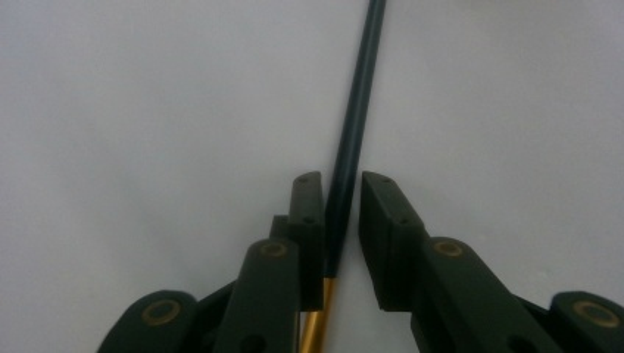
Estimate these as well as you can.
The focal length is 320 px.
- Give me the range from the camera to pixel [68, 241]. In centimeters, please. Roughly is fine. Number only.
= 12
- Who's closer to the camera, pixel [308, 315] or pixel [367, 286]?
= pixel [308, 315]
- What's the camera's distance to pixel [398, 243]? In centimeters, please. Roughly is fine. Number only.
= 7
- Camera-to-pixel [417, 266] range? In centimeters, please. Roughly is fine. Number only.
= 7
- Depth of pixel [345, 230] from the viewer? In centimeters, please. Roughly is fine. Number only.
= 9
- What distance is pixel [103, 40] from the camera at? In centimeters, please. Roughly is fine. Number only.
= 11
